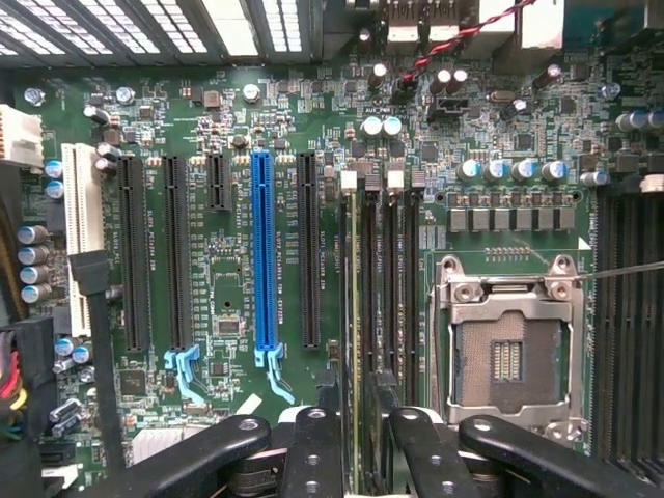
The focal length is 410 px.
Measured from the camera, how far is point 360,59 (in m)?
0.191

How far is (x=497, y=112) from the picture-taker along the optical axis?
7.64 inches

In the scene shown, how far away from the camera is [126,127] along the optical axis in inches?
7.52

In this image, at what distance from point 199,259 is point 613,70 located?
0.219 metres

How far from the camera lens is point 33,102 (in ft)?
0.614

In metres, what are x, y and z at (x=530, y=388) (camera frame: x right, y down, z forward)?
(0.098, 0.066, 0.199)

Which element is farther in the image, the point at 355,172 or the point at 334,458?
the point at 355,172

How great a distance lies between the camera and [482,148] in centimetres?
19.5

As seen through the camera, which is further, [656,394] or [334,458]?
[656,394]

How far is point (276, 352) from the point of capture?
0.611 feet

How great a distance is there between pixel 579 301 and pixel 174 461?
0.193 meters

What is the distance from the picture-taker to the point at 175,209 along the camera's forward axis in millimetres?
184

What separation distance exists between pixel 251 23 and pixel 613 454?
0.258m

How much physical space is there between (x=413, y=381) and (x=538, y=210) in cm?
10.1

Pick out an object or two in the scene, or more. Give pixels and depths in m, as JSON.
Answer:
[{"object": "empty processor socket", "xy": [505, 353], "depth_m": 0.199}, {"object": "motherboard", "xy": [228, 259], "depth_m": 0.195}, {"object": "ram", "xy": [355, 302], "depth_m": 0.194}]

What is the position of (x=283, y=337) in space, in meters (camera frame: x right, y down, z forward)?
(-0.023, 0.040, 0.198)

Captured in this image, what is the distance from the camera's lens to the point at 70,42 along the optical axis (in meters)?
0.166

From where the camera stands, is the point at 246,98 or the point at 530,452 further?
the point at 246,98
